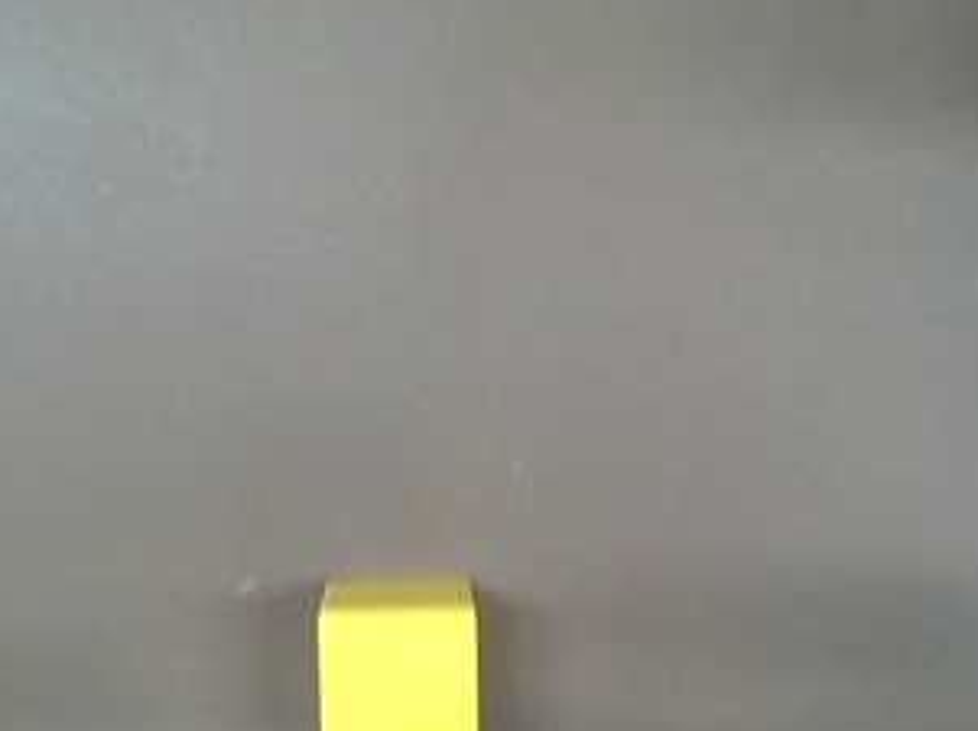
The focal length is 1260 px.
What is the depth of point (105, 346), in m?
0.437
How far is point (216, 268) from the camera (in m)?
0.435
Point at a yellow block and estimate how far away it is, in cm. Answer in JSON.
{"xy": [394, 635], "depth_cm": 39.1}
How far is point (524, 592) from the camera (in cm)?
44.2
